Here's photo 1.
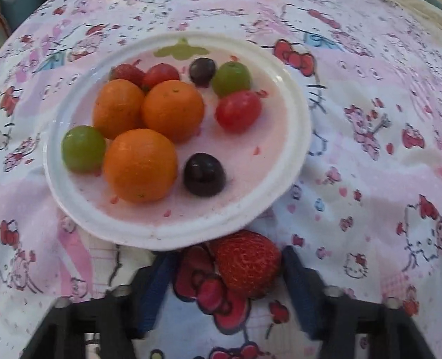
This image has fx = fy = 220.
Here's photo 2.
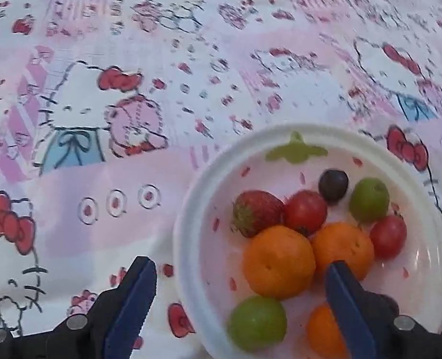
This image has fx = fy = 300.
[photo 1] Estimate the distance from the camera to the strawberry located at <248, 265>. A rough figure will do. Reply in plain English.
I'd say 9cm.
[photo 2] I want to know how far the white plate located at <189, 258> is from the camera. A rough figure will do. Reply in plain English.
The depth is 17cm.
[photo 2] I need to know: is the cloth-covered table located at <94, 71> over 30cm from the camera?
No.
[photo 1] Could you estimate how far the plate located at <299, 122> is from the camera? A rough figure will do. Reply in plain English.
Approximately 14cm.
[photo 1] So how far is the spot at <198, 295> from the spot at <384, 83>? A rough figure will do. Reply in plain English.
26cm
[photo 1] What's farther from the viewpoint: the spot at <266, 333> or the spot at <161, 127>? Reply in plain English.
Farther: the spot at <161, 127>
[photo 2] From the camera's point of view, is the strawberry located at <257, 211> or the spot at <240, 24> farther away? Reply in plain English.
I'd go with the spot at <240, 24>.
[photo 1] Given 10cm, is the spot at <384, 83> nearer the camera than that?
No.
